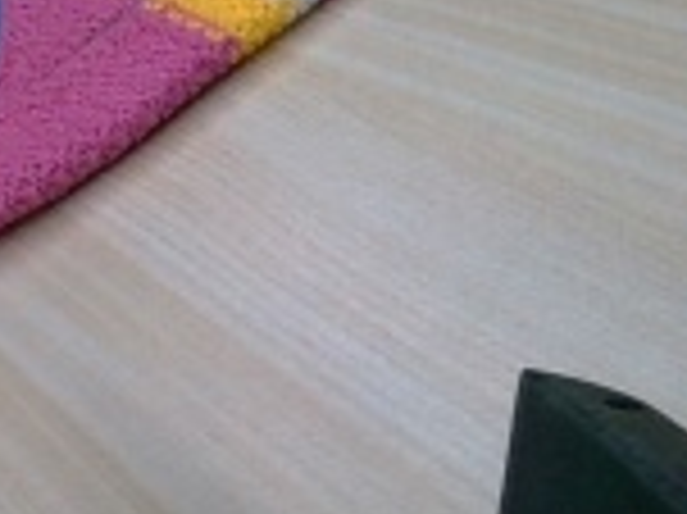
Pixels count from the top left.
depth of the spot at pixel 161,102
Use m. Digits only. 0.188
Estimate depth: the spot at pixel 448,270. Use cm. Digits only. 16.0
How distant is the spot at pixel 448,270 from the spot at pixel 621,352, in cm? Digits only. 2.8
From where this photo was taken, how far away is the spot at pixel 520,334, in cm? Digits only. 15.1
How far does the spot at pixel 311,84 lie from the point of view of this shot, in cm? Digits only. 19.1
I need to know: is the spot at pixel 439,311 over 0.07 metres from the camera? yes
